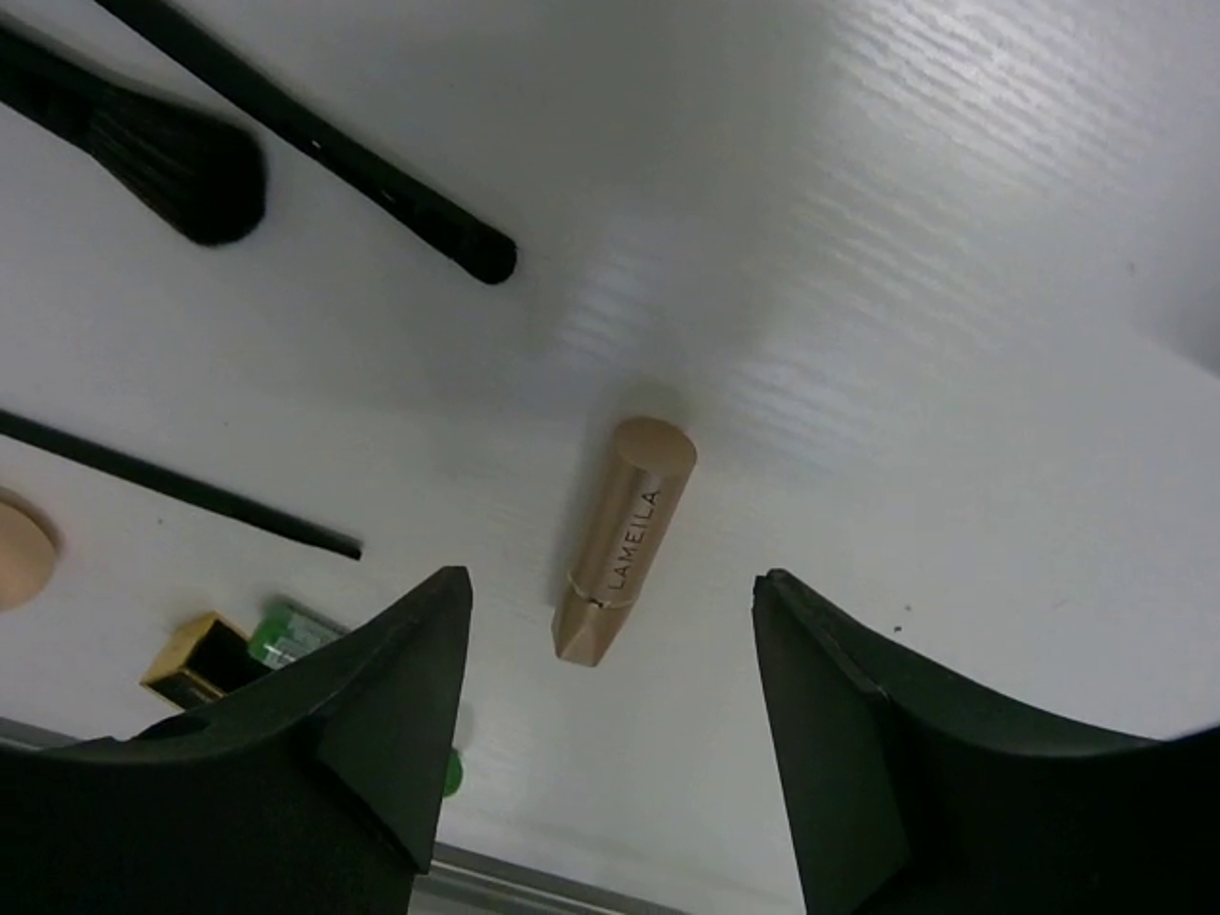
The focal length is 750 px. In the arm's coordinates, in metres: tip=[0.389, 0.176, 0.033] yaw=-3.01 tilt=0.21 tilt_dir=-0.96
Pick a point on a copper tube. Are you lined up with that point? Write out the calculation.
Copper tube: pixel (650, 466)
Spot straight below the gripper: (624, 471)
Error right in the image: about 0.006 m
Error up in the image: about 0.002 m
Image right, in the arm's axes = (cos(yaw), sin(yaw)) = (cos(-3.01), sin(-3.01)) = (-0.991, -0.131)
Image up, in the arm's axes = (-sin(yaw), cos(yaw)) = (0.131, -0.991)
Move = error right * image right + error up * image up = 0.006 * (-0.991, -0.131) + 0.002 * (0.131, -0.991) = (-0.006, -0.003) m
Goal = tip + move = (0.389, 0.176) + (-0.006, -0.003) = (0.383, 0.173) m
Distance to move = sqrt((-0.006)^2 + (-0.003)^2) = 0.007 m
Lined up (within 0.02 m)? 0.007 < 0.02, so yes
